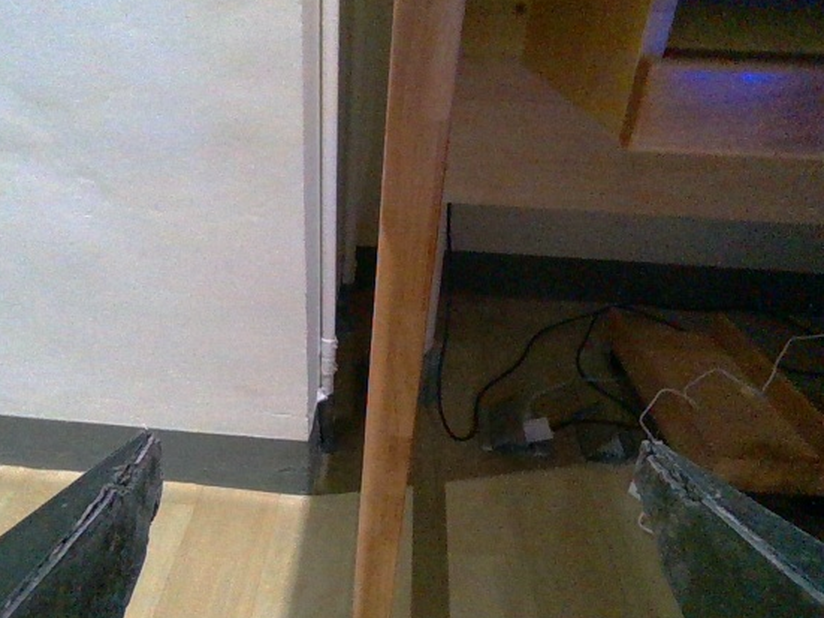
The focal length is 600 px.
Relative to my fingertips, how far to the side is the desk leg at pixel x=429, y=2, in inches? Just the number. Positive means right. 1.4
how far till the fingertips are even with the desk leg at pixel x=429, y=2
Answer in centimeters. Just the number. 27.7
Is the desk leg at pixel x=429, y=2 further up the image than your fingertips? yes
